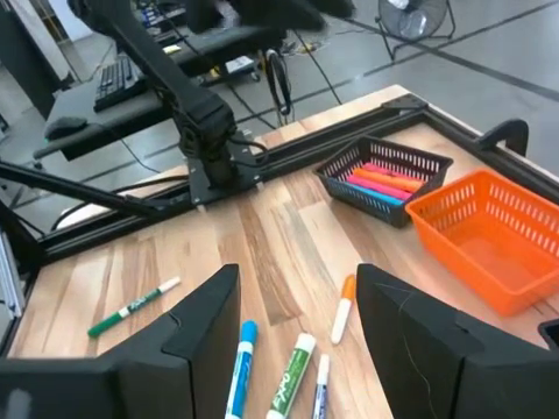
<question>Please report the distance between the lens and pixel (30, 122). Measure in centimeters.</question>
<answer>362.2</answer>
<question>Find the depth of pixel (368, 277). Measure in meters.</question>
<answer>0.097</answer>
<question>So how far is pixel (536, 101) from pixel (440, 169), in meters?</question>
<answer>2.158</answer>
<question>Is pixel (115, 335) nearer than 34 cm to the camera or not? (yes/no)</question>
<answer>No</answer>
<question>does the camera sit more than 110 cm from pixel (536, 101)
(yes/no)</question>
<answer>Yes</answer>
